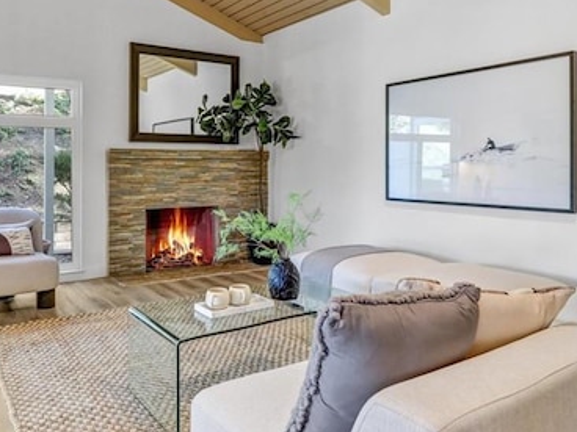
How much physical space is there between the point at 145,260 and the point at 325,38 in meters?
3.14

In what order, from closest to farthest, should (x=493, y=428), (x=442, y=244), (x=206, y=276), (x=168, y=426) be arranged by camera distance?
(x=493, y=428)
(x=168, y=426)
(x=442, y=244)
(x=206, y=276)

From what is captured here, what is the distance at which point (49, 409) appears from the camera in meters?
2.46

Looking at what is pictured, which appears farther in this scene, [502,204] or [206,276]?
[206,276]

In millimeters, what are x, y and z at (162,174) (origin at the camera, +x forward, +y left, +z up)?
(5570, 1427, 470)

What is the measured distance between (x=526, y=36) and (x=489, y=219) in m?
1.40

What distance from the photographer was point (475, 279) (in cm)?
346

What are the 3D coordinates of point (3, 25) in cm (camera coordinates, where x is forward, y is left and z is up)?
(450, 276, 184)

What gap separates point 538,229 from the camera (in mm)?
3954

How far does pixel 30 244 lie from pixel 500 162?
380 centimetres

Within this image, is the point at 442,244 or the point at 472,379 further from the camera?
the point at 442,244

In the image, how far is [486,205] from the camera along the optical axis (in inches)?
166

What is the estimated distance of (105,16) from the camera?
508 centimetres

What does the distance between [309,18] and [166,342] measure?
4.29 metres

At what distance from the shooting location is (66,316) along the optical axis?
12.6ft

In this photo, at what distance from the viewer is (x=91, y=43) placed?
5009 millimetres

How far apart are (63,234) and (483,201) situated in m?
3.96

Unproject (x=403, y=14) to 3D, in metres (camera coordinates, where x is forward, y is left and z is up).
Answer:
(4.65, -1.04, 1.85)

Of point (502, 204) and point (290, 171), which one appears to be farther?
point (290, 171)

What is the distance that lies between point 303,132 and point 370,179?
1150mm

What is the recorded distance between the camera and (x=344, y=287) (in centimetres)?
386

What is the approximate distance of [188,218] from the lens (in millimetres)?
6083

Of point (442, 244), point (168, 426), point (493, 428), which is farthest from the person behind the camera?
point (442, 244)
